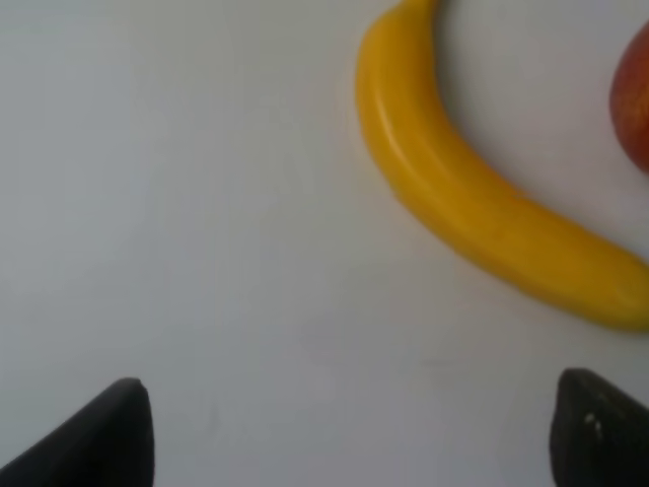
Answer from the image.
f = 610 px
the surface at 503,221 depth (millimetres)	261
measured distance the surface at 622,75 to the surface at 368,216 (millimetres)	123
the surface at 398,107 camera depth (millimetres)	268
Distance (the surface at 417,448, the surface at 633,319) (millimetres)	113
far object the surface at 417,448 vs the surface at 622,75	surface at 417,448
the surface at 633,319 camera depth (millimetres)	263
